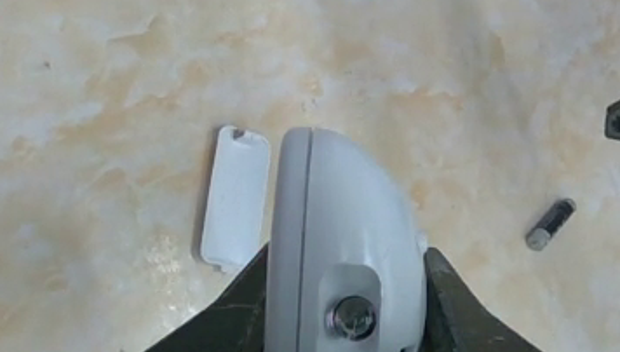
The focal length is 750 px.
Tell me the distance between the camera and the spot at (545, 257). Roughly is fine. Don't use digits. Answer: Forty-three centimetres
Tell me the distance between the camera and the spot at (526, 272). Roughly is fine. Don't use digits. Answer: Forty-two centimetres
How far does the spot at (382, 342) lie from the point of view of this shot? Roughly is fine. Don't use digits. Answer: Ten centimetres
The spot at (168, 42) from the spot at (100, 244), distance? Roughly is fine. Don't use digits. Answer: Nine centimetres
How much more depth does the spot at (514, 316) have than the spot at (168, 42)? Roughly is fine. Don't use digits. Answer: Eight centimetres
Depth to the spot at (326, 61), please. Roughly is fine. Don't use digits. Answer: Thirty-seven centimetres
